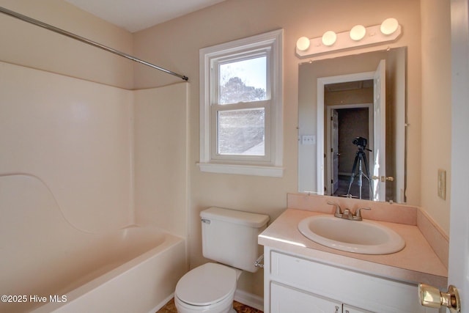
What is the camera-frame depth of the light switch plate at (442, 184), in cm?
94.0
